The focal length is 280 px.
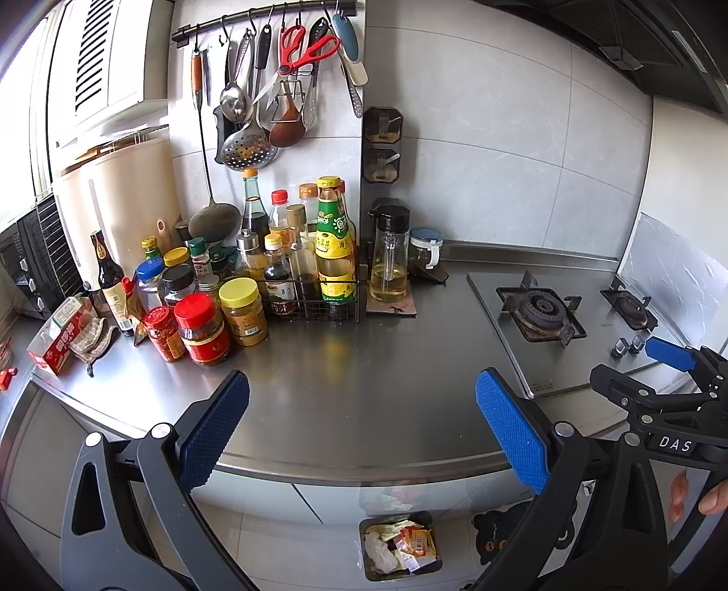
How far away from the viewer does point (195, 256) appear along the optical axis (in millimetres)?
467

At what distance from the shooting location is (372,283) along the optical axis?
59.5cm

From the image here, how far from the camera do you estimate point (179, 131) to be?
451 millimetres

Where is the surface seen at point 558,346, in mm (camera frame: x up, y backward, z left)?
(-112, -475, -404)

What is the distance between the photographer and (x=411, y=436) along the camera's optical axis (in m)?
0.348

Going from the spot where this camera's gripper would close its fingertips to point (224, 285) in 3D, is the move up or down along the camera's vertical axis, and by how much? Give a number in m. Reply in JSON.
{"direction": "up", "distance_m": 0.048}

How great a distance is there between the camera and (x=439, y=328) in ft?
1.777

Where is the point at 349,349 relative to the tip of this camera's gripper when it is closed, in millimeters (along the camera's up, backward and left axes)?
(-66, -358, 27)

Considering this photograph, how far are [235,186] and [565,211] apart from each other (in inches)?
37.05

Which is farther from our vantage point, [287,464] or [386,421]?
[386,421]

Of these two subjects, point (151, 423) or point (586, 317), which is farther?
point (586, 317)

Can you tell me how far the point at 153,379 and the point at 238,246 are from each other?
0.989ft

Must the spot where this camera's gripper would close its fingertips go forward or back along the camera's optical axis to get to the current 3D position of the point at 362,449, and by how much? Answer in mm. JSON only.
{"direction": "forward", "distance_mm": 201}

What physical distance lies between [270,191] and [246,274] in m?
0.196

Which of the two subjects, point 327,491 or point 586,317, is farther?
point 586,317

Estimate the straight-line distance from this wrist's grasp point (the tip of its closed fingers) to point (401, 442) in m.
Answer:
0.275

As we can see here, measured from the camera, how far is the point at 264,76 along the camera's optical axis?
0.369m

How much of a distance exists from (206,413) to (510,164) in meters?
0.820

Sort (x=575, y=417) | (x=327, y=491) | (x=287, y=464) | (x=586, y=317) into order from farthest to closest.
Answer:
(x=586, y=317) → (x=327, y=491) → (x=575, y=417) → (x=287, y=464)

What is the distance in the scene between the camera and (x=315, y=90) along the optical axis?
42.5 centimetres

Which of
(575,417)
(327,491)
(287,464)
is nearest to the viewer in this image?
(287,464)

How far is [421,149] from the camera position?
0.624 meters

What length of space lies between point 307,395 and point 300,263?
233 millimetres

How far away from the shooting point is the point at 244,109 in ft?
1.303

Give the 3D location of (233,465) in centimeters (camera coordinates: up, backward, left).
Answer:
(-23.1, -29.1, 17.5)

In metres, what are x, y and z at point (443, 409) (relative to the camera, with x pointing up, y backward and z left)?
(-0.177, -0.385, -0.120)

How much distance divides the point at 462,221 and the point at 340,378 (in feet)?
1.813
